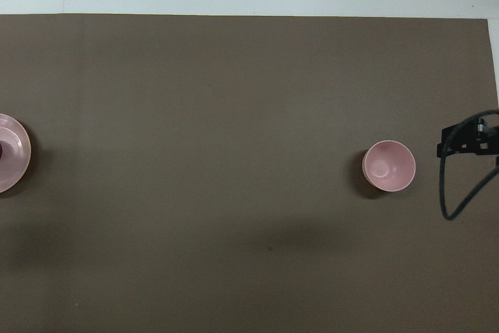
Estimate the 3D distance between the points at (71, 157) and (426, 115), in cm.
90.6
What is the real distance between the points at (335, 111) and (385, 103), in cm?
13.0
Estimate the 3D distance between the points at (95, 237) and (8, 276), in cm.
21.4
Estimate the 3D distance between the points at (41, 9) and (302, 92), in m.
0.72
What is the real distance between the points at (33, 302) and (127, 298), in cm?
21.8
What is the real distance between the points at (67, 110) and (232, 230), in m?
0.51
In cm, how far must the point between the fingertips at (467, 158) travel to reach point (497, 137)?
10.4
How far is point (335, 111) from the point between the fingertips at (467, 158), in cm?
39.0
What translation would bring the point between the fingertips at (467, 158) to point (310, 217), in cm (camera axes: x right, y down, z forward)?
-14.4, 15.2, 33.3
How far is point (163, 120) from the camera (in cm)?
88.9
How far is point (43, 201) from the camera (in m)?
0.85
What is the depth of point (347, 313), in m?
0.83
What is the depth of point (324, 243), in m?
0.85
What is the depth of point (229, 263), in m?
0.84
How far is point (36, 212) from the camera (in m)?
0.85
